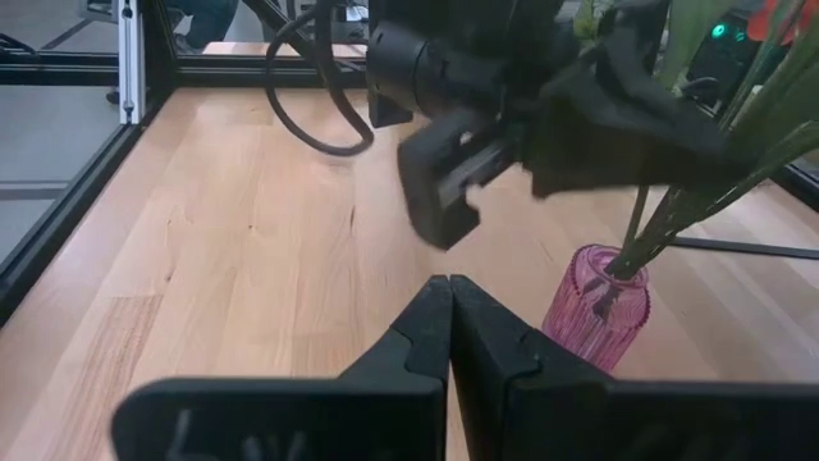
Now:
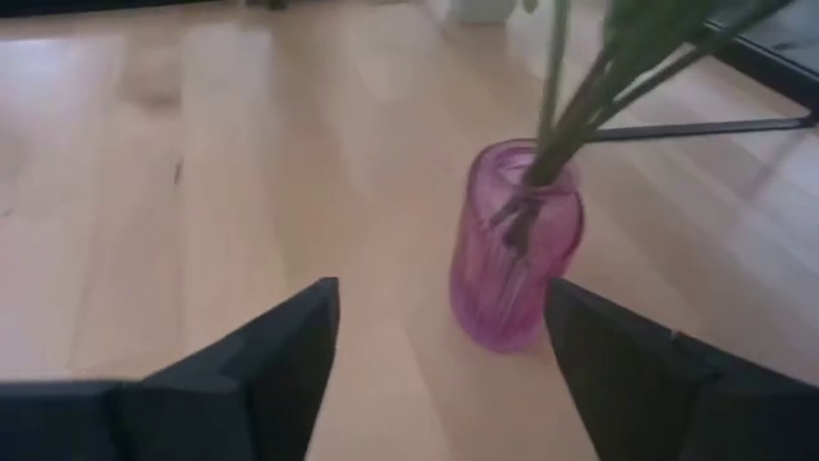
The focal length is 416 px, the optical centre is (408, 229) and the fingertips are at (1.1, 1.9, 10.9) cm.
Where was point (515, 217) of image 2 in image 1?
[602, 294]
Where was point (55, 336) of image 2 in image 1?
[284, 310]
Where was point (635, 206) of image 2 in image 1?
[692, 303]
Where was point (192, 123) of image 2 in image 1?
[360, 188]
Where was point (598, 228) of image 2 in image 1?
[659, 316]
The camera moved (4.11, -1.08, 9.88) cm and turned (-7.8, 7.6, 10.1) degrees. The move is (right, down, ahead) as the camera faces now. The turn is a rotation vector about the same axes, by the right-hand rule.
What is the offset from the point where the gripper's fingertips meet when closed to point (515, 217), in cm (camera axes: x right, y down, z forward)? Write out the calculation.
In image 1: (602, 294)
Lens distortion: small, but there's too little parallax to triangulate reliably
Depth by eye ≈ 14.6 cm
Right of the camera = (x − centre x) × depth / focal length = (515 − 408) × 14.6 / 416 = 3.8 cm
Down from the camera = (y − centre y) × depth / focal length = (217 − 229) × 14.6 / 416 = -0.4 cm
From the fingertips = (right, down, depth) − fingertips = (3.8, -0.4, 14.6) − (1.1, 1.9, 10.9) = (2.7, -2.3, 3.7) cm
Between the fingers? no
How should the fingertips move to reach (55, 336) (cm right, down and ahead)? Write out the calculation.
In image 1: (284, 310)
Lens distortion: small
Without the rotation = (284, 310) rotated by (7.8, -7.6, -10.1) degrees = (237, 281)
Parallax in x = 237 − 55 = 182 px
Pixels from centre = 237 − 408 = -171 px
Depth = (focal length × move right − pixels from centre × move ahead) / parallax = (416 × 4.11 − (-171) × 9.88) / 182 = (1709.76 − (-1689.48)) / 182 = 3399.24 / 182 = 18.7 cm
Right of the camera ≈ -16.1 cm
Down from the camera ≈ 4.9 cm
From the fingertips = (right, down, depth) − fingertips = (-16.1, 4.9, 18.7) − (1.1, 1.9, 10.9) = (-17.2, 3.0, 7.8) cm
Between the fingers? no
